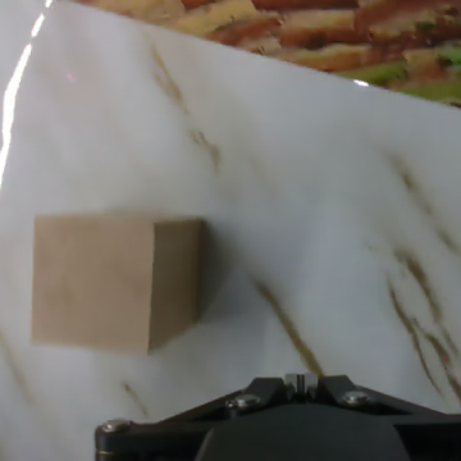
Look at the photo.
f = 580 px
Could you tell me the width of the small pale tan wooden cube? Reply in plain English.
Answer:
Measured across, the small pale tan wooden cube comes to 7.9 cm.
